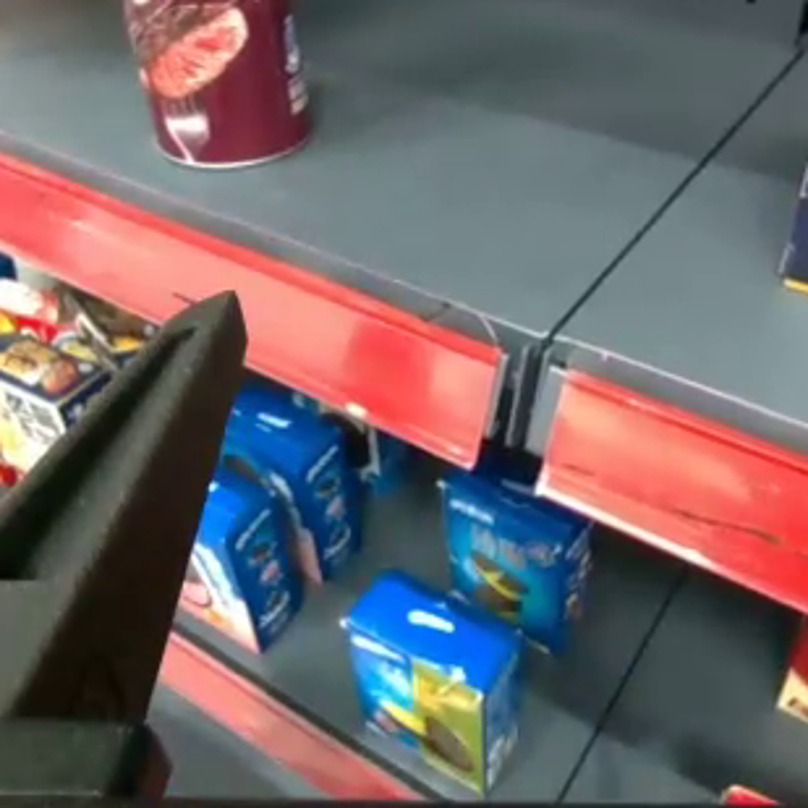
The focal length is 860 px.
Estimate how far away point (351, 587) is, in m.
0.68
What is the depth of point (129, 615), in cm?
8.4
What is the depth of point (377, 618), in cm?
52.8
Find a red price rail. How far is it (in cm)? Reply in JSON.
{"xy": [723, 432], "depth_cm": 25.3}
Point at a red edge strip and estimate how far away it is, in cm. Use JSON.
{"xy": [223, 694], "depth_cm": 65.3}
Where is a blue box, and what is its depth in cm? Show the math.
Pixel: (432, 652)
Edges: (349, 636), (517, 720)
Apparent size = √((517 - 349)² + (720 - 636)²) = 188 px
True size ≈ 12.2 cm
Distance = focal length · true size / apparent size = 860 · 12.2 / 188 = 55.8 cm
